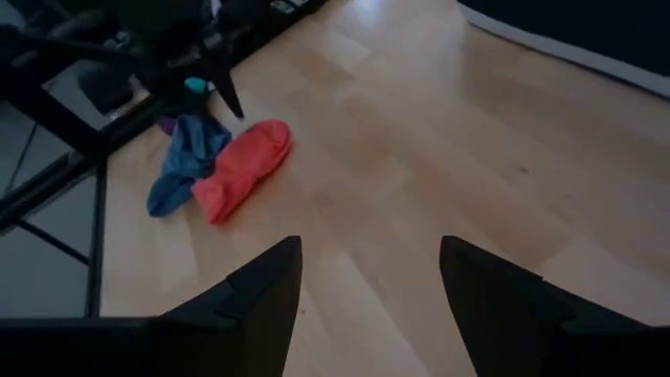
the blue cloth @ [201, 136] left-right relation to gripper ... left
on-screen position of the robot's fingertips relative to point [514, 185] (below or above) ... below
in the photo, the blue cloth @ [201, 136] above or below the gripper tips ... above
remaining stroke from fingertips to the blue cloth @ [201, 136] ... 30.7 centimetres
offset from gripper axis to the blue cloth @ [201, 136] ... left by 17.7 centimetres; down by 2.8 centimetres
